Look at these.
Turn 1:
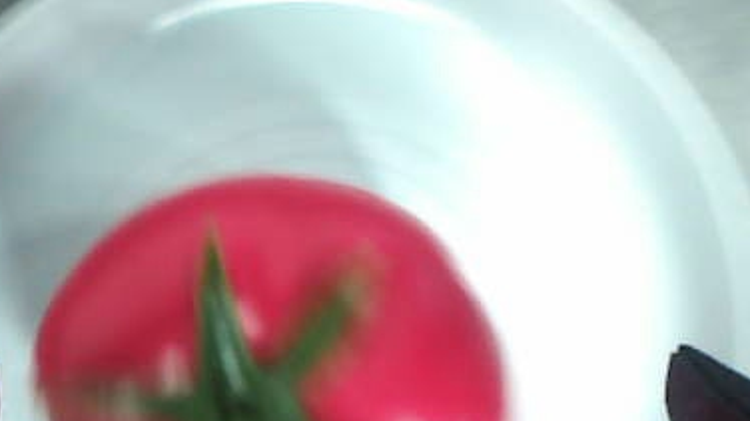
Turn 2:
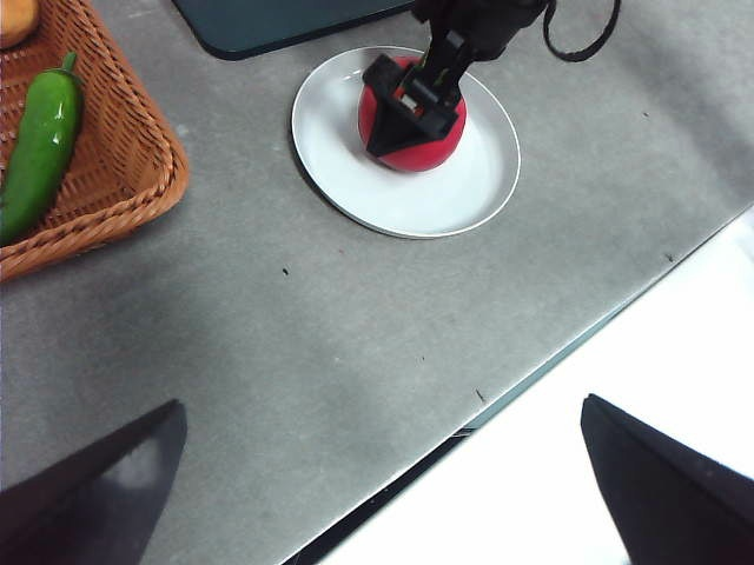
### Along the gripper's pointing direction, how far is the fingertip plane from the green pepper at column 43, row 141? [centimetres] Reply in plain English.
23.4 cm.

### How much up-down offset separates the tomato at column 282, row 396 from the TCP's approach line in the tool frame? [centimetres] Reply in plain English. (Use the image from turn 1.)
Looks like 0.9 cm down.

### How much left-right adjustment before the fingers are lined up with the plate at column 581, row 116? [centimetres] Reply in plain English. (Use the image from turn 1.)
5.2 cm right, roughly.

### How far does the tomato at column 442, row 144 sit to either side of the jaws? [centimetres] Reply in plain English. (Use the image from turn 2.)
Probably 4.0 cm right.

